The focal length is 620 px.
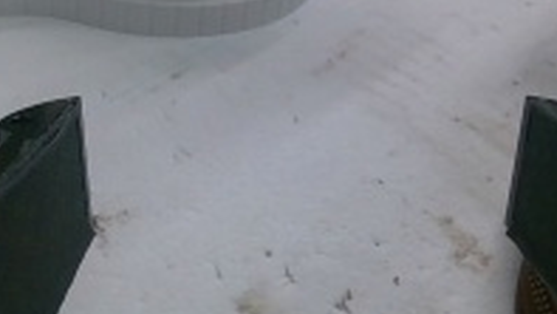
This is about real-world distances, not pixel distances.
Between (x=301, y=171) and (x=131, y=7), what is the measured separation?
0.097 metres

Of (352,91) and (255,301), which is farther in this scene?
(352,91)

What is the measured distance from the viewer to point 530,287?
191 millimetres

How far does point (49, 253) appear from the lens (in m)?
0.083

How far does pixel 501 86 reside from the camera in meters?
0.273

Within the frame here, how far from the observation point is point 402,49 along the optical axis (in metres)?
0.278

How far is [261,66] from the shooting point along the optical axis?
24.8 cm

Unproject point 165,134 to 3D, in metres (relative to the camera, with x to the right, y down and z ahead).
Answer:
(-0.039, -0.008, 0.211)

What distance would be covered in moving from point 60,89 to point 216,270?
9.1cm

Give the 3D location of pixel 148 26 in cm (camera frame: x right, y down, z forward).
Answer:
(-5.3, -5.3, 24.5)

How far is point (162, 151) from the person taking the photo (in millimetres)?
205

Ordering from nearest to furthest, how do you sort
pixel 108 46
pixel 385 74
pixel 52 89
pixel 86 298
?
pixel 86 298 → pixel 52 89 → pixel 108 46 → pixel 385 74

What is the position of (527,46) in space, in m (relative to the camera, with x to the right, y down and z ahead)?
(0.121, -0.054, 0.303)

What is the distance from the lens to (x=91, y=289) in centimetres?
16.5

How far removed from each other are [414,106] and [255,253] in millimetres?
103

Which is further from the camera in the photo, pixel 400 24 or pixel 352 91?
pixel 400 24

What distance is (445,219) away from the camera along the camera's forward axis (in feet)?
0.691

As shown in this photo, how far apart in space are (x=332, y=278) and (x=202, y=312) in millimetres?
41

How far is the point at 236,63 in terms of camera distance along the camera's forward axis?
9.68 inches

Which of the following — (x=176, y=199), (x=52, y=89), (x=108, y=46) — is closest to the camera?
(x=176, y=199)

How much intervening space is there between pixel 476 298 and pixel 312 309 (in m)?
0.052

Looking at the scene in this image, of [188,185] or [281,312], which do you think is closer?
[281,312]

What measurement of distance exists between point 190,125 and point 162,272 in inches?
2.43
